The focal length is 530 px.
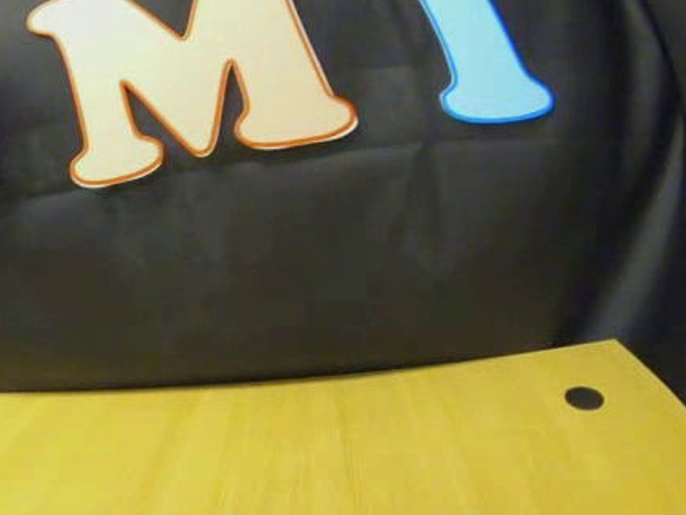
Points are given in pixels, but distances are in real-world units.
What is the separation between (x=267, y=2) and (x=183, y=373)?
61.3 centimetres

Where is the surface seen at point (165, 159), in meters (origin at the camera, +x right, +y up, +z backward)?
(-0.218, 0.147, -0.618)

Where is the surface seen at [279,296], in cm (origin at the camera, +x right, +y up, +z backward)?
(-8.8, -6.0, -69.0)

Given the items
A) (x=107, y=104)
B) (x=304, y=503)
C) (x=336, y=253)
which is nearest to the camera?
(x=304, y=503)

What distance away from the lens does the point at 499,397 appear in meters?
0.696

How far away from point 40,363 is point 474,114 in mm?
775

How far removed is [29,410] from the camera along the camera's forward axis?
62.0 cm

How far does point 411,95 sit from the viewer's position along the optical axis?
694 millimetres

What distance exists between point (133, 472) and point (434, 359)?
0.477 meters

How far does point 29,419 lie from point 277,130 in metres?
0.587

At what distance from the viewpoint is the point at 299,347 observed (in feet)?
2.348

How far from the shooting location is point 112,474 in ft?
1.643

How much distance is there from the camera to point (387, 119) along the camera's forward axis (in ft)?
2.259

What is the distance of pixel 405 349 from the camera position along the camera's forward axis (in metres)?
0.757

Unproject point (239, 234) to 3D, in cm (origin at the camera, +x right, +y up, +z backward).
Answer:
(-13.5, 3.4, -65.8)

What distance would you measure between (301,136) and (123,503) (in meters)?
0.550

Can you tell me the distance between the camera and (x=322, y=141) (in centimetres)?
66.6

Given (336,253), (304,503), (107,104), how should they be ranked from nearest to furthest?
1. (304,503)
2. (107,104)
3. (336,253)

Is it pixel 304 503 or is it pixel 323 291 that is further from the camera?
pixel 323 291

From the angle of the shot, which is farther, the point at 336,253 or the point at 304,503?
the point at 336,253

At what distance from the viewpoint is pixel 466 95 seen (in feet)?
2.309

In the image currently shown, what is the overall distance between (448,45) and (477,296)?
40.5cm

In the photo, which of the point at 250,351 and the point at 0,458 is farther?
the point at 250,351
